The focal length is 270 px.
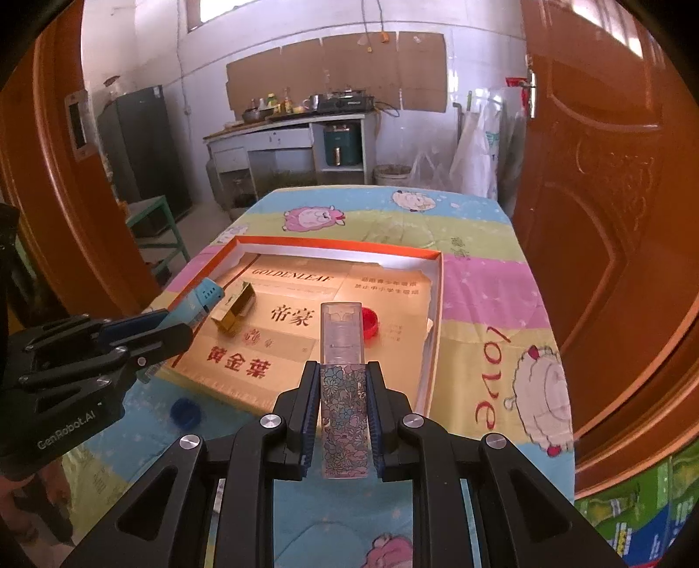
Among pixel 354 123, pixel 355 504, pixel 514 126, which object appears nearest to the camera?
pixel 355 504

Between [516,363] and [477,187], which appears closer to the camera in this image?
[516,363]

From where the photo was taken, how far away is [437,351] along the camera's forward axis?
0.205 metres

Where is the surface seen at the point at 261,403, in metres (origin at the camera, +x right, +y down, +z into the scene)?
(-0.073, 0.092, 0.217)

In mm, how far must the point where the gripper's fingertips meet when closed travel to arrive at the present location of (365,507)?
113

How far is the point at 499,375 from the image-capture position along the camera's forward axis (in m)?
0.215

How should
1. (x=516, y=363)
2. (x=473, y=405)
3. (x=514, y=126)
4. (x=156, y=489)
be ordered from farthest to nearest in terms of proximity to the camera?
(x=514, y=126)
(x=516, y=363)
(x=473, y=405)
(x=156, y=489)

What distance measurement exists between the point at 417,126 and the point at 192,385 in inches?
80.36

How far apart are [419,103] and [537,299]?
6.226 feet

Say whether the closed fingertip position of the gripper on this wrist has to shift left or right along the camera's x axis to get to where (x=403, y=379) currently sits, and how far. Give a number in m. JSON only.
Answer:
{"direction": "right", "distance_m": 0.049}

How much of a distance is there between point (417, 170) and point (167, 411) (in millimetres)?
1300

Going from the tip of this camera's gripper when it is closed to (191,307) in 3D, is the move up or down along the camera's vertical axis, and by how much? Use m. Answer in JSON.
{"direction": "up", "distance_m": 0.031}

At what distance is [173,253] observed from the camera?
149.4cm

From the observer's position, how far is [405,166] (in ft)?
5.999

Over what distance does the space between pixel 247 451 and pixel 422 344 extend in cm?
20.7

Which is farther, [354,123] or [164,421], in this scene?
[354,123]

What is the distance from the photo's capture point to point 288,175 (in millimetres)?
1904

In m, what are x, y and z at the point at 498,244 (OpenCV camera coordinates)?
(0.244, -0.087, 0.372)

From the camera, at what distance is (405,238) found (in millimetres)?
394

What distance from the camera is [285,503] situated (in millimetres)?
154

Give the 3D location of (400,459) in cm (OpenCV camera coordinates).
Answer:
(1.6, 4.7, 6.7)

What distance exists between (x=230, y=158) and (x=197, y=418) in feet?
6.489

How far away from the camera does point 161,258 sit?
5.251 ft

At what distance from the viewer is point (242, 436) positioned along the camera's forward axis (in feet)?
0.229

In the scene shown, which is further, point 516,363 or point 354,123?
point 354,123

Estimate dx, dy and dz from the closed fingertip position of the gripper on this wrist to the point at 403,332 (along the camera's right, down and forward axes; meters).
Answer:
(0.056, -0.004, 0.126)

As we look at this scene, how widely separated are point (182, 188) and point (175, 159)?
1.101 ft
